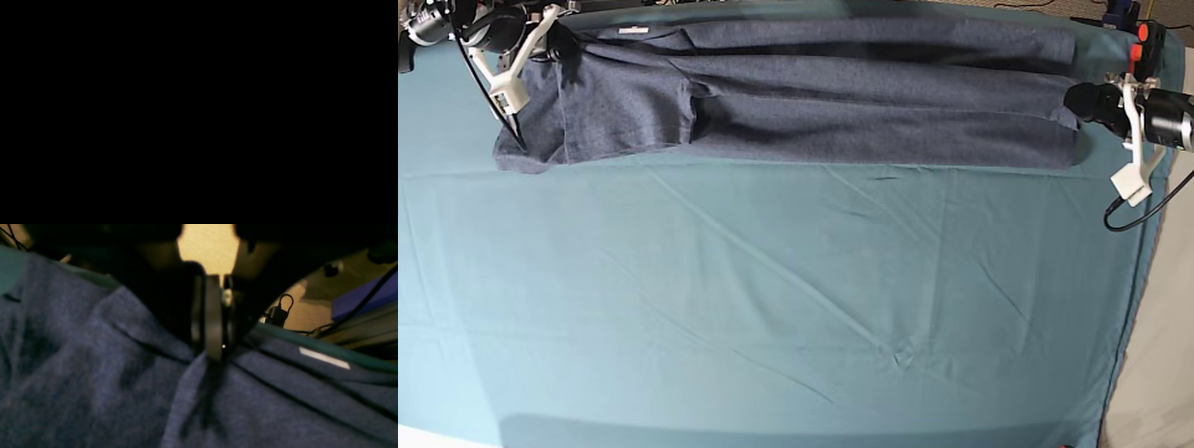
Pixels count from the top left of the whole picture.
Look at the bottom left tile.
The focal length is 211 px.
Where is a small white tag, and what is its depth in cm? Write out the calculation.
Pixel: (323, 357)
Edge pixels: (299, 349), (349, 367)
Span in the image = √((349 − 299)² + (367 − 349)²) = 53 px
Actual span ≈ 3.6 cm
Depth = focal length × actual span / span in the image = 211 × 3.6 / 53 = 14.3 cm
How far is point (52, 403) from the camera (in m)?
0.10
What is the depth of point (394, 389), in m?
0.14
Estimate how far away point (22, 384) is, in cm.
9.6
